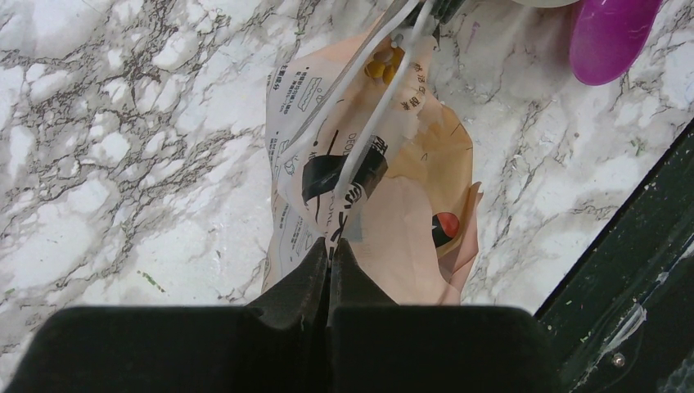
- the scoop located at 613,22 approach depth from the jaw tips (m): 0.170
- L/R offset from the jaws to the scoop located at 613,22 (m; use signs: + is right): 0.193
